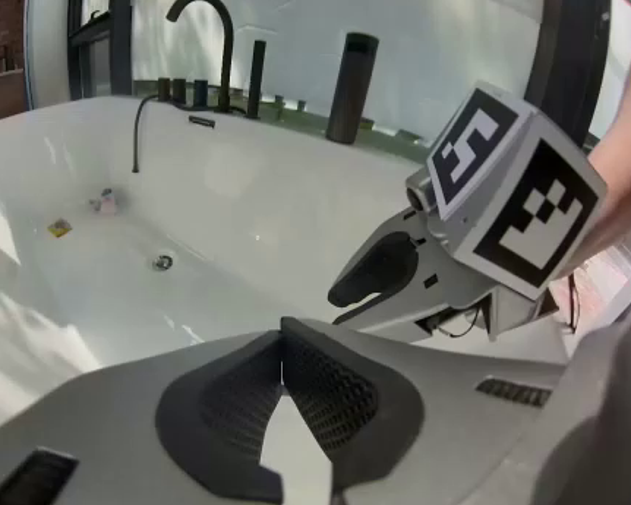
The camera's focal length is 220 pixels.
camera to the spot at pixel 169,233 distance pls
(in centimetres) 66cm
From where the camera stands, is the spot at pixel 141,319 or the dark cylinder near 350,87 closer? the dark cylinder near 350,87
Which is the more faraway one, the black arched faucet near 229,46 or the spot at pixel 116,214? the spot at pixel 116,214
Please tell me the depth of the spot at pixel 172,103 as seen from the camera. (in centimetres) 47cm
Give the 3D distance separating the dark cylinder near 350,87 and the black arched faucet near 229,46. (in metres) 0.33m
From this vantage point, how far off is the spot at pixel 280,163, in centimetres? 45cm
